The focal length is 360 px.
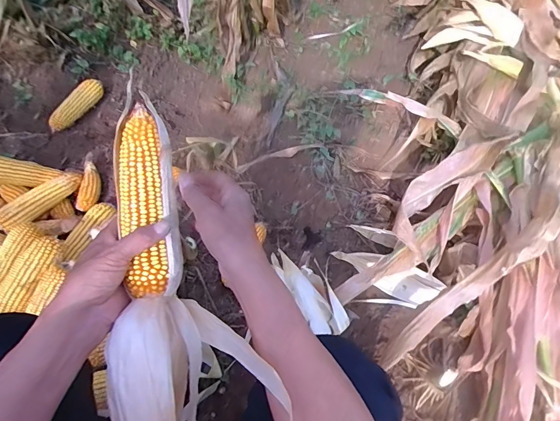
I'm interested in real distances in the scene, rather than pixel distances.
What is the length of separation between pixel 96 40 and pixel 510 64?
4.448ft

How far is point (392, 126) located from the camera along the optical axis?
1.168 metres

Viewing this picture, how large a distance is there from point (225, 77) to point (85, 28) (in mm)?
572

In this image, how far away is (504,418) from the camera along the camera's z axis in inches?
24.40

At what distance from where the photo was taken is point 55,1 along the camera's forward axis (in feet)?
4.818

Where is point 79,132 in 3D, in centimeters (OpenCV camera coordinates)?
(-58.0, -22.6, 105.5)

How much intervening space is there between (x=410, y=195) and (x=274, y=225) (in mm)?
340

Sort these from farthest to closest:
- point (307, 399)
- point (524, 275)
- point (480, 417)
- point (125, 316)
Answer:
point (524, 275) → point (480, 417) → point (125, 316) → point (307, 399)

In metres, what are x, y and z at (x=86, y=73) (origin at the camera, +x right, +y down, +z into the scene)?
(-0.654, -0.464, 1.231)

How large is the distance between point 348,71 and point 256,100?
1.213ft

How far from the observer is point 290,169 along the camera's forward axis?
1.030 m

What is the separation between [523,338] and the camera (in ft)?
2.182

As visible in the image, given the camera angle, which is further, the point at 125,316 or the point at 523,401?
the point at 523,401

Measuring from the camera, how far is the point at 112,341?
35.2 cm

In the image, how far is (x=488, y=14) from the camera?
1.092 metres

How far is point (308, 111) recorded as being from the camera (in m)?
1.155

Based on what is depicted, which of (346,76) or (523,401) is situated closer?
(523,401)

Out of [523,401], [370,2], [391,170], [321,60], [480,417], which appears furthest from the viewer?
[370,2]

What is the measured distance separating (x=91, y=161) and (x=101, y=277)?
2.299 feet

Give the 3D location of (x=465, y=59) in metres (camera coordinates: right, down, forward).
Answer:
(0.555, -0.450, 1.088)

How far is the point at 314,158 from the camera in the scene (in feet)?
3.410

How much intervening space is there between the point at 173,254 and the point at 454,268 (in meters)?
0.645
